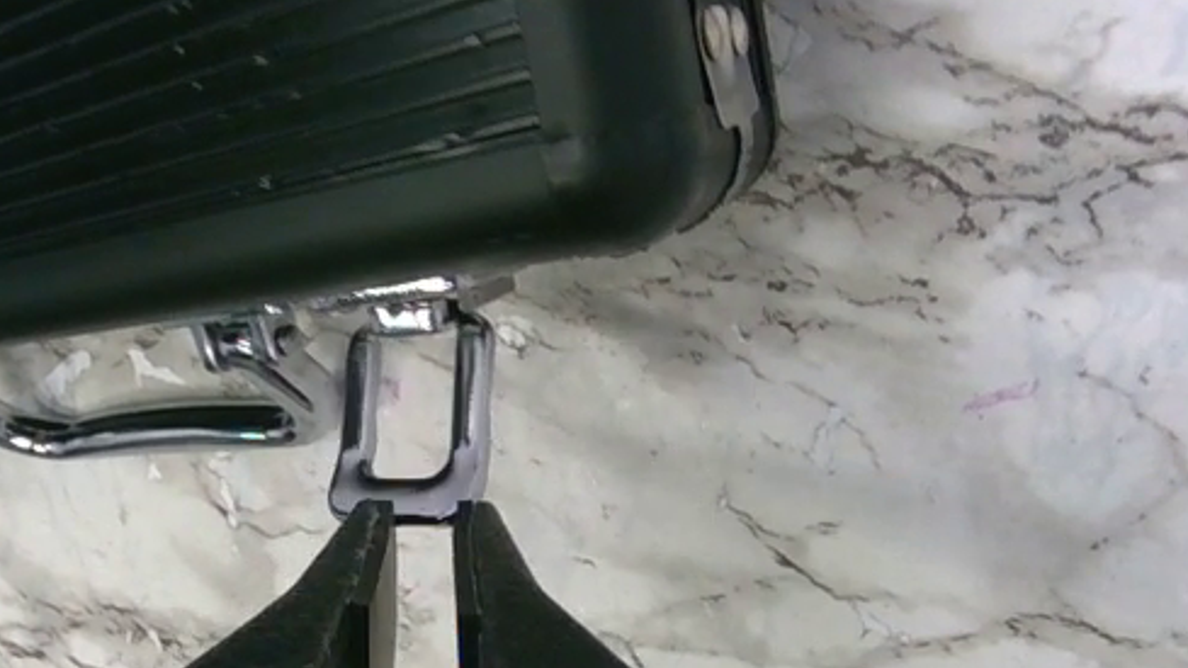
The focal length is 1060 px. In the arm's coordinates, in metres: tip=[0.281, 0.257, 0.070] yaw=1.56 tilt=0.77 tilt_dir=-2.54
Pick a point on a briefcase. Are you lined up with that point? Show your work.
Briefcase: at (173, 59)
Where the gripper would land if lowered straight down: (590, 418)
Error right in the picture: about -0.033 m
Error up in the picture: about 0.063 m
Picture right, in the arm's axes = (cos(yaw), sin(yaw)) = (cos(1.56), sin(1.56)) = (0.011, 1.000)
Picture up, in the arm's axes = (-sin(yaw), cos(yaw)) = (-1.000, 0.011)
Move = error right * picture right + error up * picture up = -0.033 * (0.011, 1.000) + 0.063 * (-1.000, 0.011) = (-0.063, -0.032) m
New position = tip + move = (0.281, 0.257) + (-0.063, -0.032) = (0.218, 0.225) m
Length of the move = sqrt((-0.063)^2 + (-0.032)^2) = 0.071 m
Lined up (within 0.02 m)? 0.071 >= 0.02, so no
